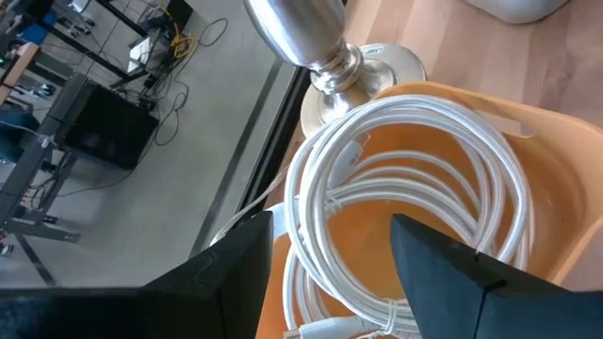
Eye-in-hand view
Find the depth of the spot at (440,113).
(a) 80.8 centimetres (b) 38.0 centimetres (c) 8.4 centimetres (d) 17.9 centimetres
(d) 17.9 centimetres
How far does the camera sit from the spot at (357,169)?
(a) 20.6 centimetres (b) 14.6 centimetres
(a) 20.6 centimetres
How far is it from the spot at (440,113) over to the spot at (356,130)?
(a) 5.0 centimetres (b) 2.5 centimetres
(a) 5.0 centimetres
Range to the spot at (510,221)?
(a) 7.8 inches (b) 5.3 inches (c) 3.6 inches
(a) 7.8 inches
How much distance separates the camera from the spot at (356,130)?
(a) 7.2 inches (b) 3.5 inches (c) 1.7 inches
(a) 7.2 inches
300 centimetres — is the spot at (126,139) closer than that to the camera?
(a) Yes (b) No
(a) Yes
